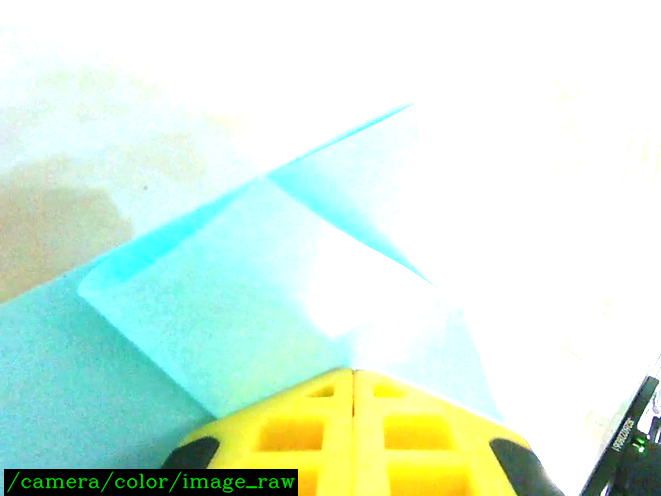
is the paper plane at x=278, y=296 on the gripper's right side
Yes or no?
No.
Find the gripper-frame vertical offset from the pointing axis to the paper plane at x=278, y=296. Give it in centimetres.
2.9 up
